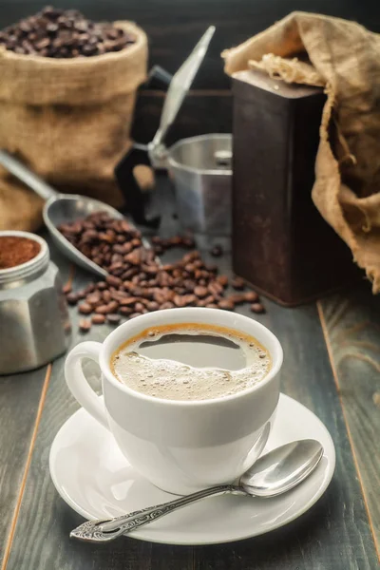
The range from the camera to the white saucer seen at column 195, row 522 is 23.7 in.
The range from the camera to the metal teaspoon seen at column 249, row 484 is 24.4 in.
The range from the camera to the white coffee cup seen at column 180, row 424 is 23.1 in.
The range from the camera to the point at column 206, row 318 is 25.7 in.
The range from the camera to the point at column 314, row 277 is 33.9 in.
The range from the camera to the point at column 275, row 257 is 33.7 in.
